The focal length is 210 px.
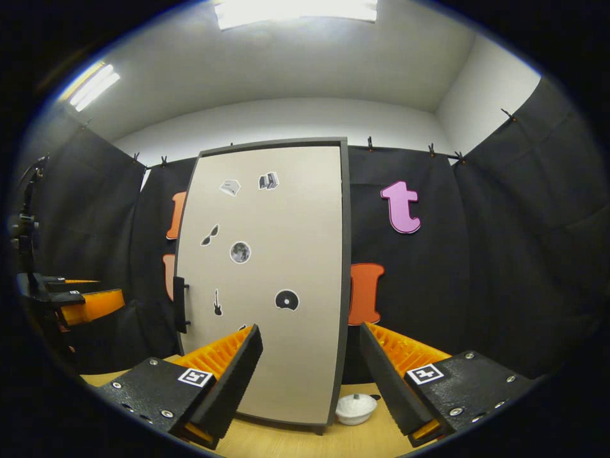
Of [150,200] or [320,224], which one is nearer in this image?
[320,224]

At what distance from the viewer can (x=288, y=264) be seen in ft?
1.22

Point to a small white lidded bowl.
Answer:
(355, 409)

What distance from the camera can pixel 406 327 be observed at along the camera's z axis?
2.633 feet

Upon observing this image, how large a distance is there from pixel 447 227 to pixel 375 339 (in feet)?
3.21

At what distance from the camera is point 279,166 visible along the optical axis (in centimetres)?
43.5

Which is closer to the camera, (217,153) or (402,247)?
(217,153)

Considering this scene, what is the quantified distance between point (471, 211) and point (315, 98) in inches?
75.85

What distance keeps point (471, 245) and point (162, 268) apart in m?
1.55

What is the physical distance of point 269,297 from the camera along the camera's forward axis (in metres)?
0.36

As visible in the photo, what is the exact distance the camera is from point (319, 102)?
1.71 m

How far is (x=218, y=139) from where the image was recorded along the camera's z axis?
153.1 cm

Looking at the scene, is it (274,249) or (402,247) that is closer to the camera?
(274,249)

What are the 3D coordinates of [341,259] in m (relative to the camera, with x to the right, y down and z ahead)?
(0.066, 0.063, 0.358)

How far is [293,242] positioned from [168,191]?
3.559ft

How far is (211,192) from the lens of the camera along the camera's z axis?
1.459 ft

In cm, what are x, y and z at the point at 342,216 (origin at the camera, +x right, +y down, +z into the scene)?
(7.1, -2.7, 37.7)

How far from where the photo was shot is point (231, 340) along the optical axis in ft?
0.37
